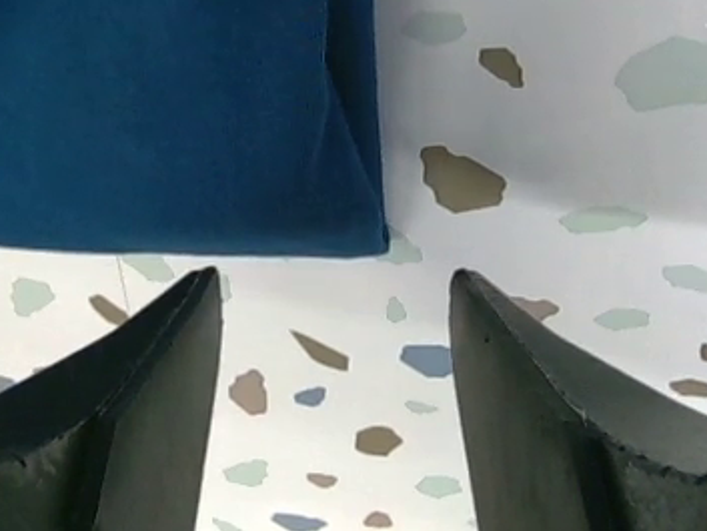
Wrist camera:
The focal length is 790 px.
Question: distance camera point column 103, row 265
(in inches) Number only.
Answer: 8.3

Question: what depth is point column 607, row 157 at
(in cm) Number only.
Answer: 15.5

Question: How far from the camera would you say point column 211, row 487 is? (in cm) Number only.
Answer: 27.4

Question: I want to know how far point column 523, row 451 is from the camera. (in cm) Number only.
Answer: 9.5

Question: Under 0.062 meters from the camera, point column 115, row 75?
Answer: No.

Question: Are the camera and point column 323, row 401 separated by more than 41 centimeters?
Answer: No.

